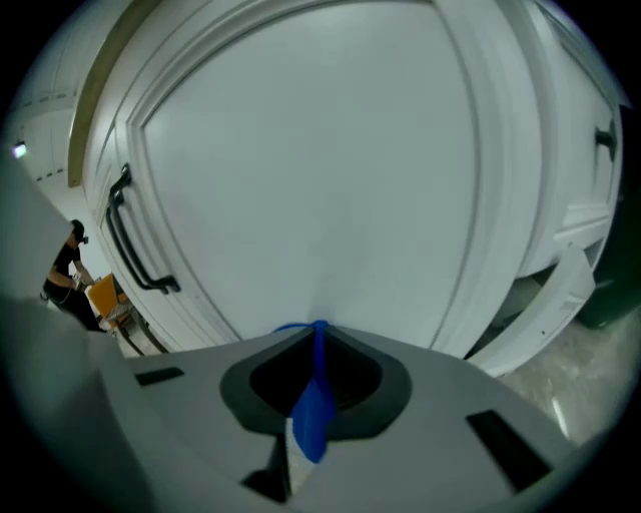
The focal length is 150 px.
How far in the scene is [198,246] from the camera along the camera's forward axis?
9.1 cm

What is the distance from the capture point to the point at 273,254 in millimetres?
86

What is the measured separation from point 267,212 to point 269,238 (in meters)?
0.015

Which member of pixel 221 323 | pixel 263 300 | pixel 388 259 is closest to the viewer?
pixel 388 259

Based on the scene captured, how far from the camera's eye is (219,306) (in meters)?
0.123

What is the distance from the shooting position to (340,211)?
0.069 m

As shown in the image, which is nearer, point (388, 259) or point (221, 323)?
point (388, 259)

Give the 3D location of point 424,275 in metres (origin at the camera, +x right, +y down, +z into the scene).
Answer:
(0.061, 0.013, 0.079)

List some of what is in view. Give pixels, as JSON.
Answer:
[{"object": "blue cloth", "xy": [312, 410]}]

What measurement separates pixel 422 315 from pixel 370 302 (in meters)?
0.046

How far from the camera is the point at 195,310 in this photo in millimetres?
138

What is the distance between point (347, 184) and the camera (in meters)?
0.062

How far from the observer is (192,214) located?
0.078 m

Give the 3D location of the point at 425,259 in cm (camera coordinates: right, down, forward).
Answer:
(5.7, 0.3, 7.4)

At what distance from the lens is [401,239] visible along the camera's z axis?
71mm

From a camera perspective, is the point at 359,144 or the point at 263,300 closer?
the point at 359,144
